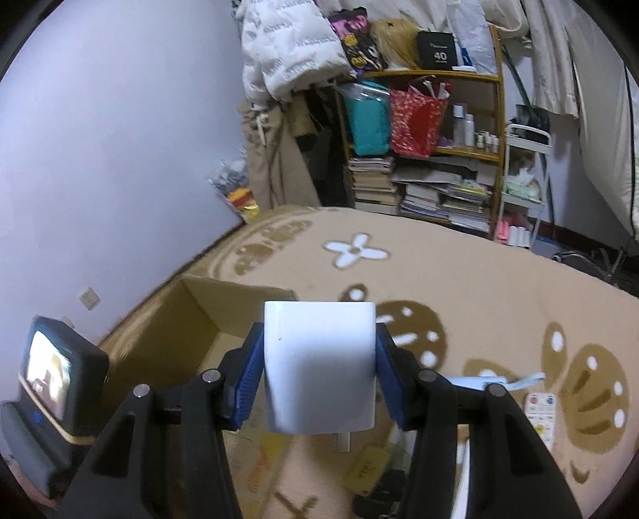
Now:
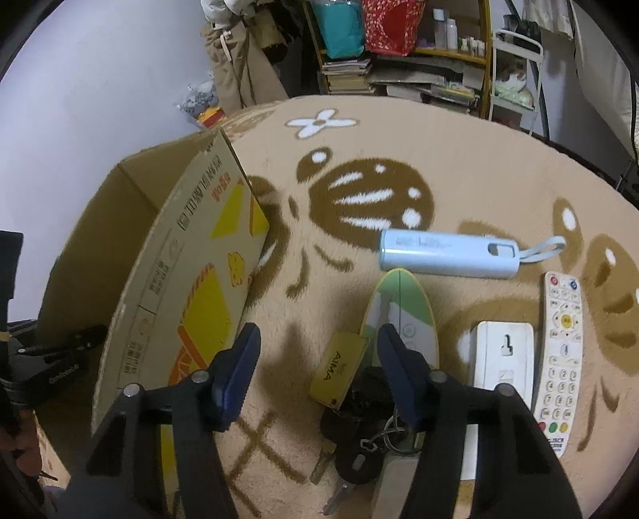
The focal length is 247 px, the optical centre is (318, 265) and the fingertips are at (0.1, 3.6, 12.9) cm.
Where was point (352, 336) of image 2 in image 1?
[379, 449]
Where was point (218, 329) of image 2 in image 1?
[271, 438]
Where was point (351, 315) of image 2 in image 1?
[378, 434]
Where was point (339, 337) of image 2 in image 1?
[369, 449]
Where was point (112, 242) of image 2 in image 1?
[172, 349]
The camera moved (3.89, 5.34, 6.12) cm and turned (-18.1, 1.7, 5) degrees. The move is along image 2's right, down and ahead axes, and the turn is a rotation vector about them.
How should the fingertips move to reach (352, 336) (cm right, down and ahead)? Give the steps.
Same point in image 1: (379, 449)
Lens distortion: too large to triangulate
Depth: about 15.4 cm
Right of the camera: about 2.2 cm
Down from the camera: about 4.6 cm
From the fingertips = (right, down, depth) - fingertips = (2.2, 4.6, 15.4) - (0.1, 3.6, 12.9) = (2.1, 1.0, 2.5) cm
Between the fingers? no
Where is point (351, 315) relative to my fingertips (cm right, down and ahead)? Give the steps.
Same point in image 1: (378, 434)
Lens distortion: too large to triangulate
Depth: about 16.8 cm
Right of the camera = (x - centre x) * depth / focal length = (351 - 318) * 16.8 / 247 = 2.2 cm
Down from the camera = (y - centre y) * depth / focal length = (315 - 265) * 16.8 / 247 = 3.4 cm
From the fingertips = (right, down, depth) - fingertips = (2.2, 3.4, 16.8) - (0.1, 3.6, 12.9) = (2.1, -0.2, 3.9) cm
Between the fingers? no
